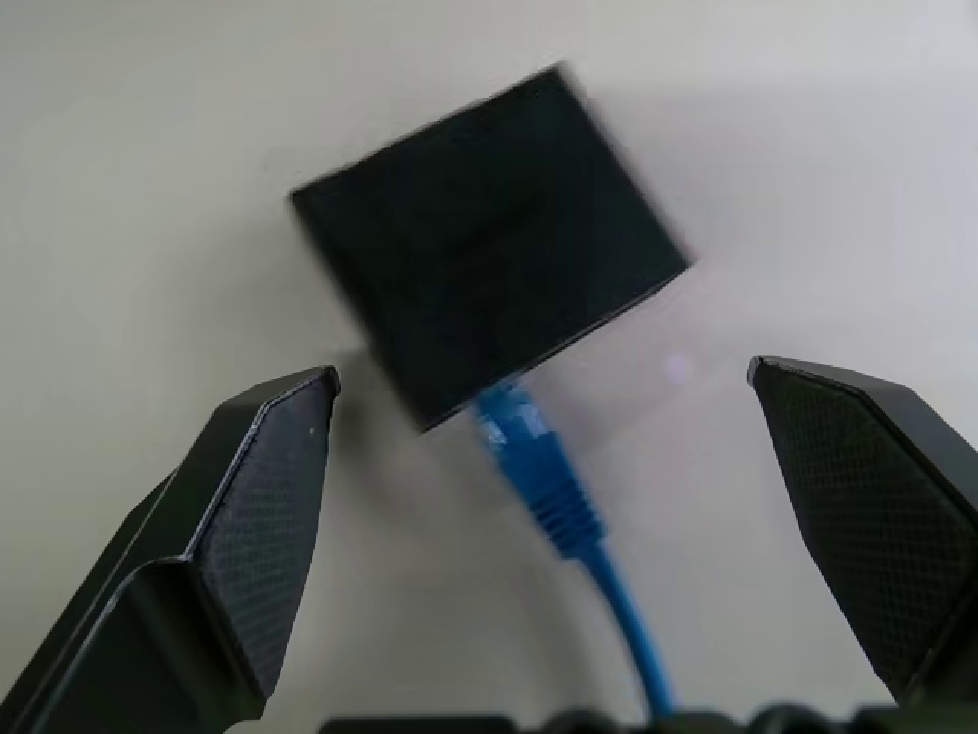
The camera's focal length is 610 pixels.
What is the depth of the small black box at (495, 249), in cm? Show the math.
Physical span ≈ 4.6 cm
Opposite edges: (423, 130), (557, 351)
Apparent span = √((557 − 423)² + (351 − 130)²) = 258 px
Depth = focal length × physical span ÷ apparent span = 610 × 4.6 ÷ 258 = 10.9 cm
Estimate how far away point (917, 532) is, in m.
0.064
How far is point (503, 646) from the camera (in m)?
0.099
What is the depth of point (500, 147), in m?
0.108
